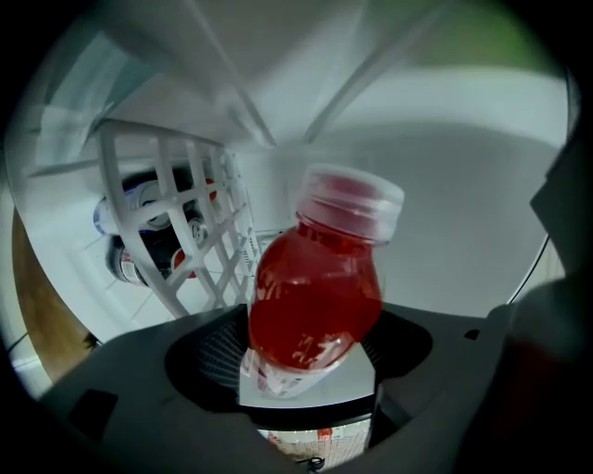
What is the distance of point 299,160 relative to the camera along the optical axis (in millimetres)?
190

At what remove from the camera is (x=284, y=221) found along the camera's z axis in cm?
23.1

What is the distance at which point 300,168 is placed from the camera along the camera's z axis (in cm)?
19.5

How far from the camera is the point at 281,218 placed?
228 millimetres

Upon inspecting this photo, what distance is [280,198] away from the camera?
0.214 metres

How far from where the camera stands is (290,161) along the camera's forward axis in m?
0.190

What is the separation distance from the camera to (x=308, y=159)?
0.621 feet

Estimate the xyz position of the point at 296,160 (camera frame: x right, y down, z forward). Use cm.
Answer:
(-0.2, -11.0, 19.0)

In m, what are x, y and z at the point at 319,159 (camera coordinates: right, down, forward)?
(0.031, -0.112, 0.190)

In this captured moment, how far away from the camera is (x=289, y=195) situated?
213mm

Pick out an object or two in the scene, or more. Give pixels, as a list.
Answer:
- white wire rack (190,217)
- red bottle (319,282)
